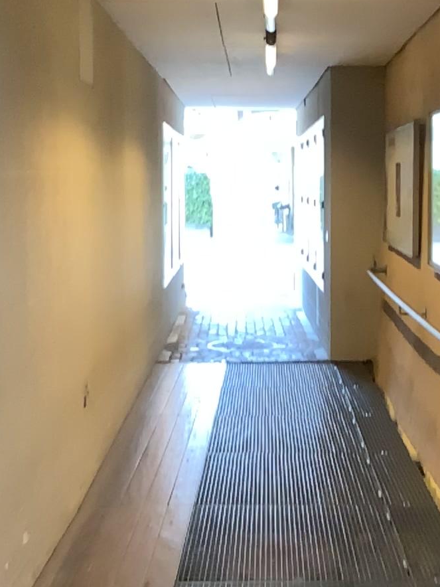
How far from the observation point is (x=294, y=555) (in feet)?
15.0

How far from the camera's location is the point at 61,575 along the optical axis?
4.36 m

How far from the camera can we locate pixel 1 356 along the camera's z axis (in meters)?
3.71

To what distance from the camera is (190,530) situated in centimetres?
491

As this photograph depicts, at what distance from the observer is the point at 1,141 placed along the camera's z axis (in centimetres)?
367
